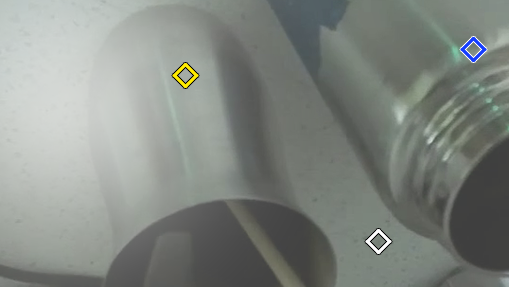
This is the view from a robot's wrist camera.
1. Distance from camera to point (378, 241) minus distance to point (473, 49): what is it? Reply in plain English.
274 millimetres, approximately.
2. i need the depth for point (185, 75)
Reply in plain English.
Point (185, 75) sits about 285 millimetres away.
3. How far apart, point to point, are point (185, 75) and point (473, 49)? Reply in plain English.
Somewhere around 132 millimetres.
